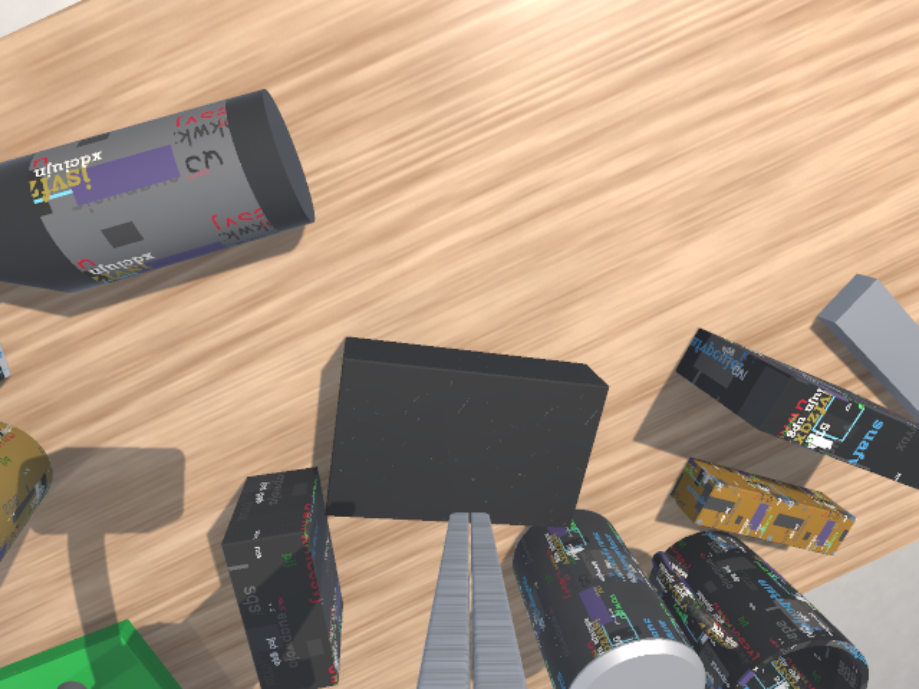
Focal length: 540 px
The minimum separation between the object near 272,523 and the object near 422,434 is 0.5 centimeters.
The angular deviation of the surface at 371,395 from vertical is 90°.
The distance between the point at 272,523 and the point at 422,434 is 8.6 centimeters.
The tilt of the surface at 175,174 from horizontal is 10°.
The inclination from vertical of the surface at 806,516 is 89°.
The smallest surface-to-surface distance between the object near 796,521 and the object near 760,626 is 1.5 centimeters.
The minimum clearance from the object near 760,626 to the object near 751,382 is 8.9 centimeters.
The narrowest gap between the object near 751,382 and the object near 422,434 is 5.8 centimeters.
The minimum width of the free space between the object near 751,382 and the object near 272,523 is 22.3 centimeters.
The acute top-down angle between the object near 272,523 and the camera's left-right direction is 86°.
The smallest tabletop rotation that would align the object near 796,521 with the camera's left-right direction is 20°.
